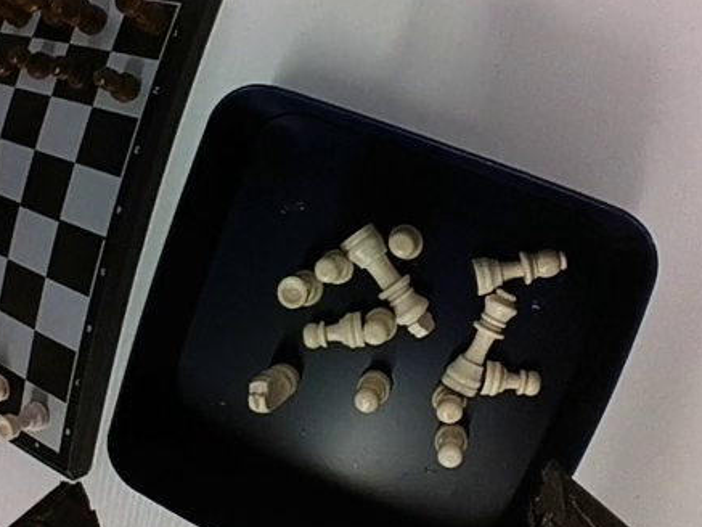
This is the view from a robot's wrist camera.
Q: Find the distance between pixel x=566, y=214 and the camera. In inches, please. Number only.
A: 9.5
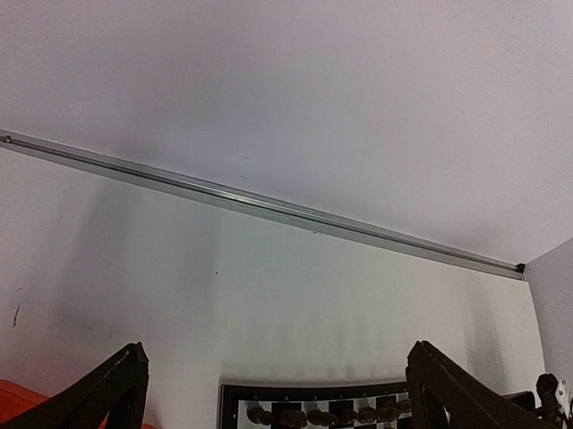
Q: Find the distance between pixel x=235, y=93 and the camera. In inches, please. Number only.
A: 11.3
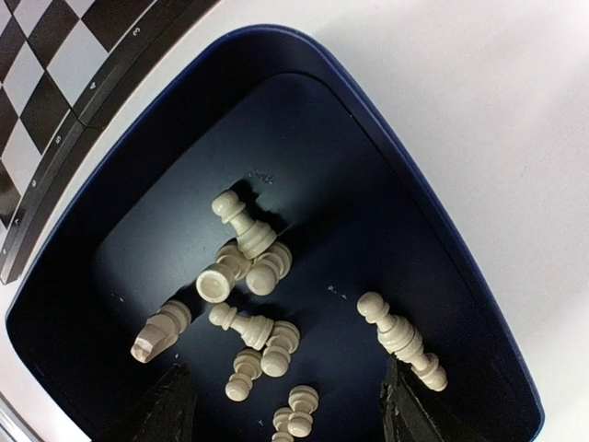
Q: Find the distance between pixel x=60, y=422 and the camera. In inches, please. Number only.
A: 8.2
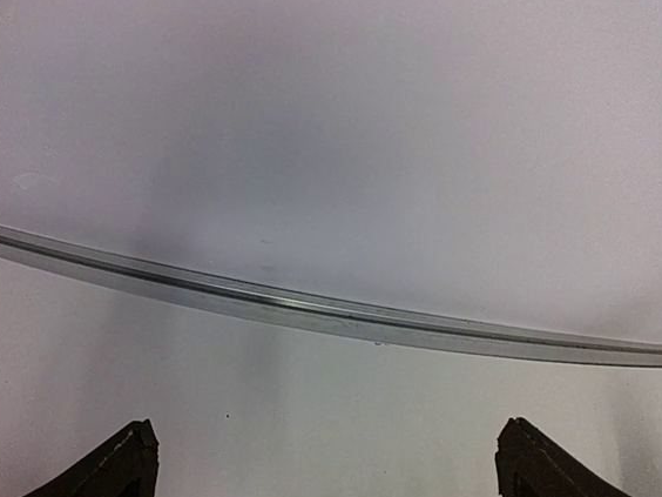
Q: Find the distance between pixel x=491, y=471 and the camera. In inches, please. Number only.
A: 11.7
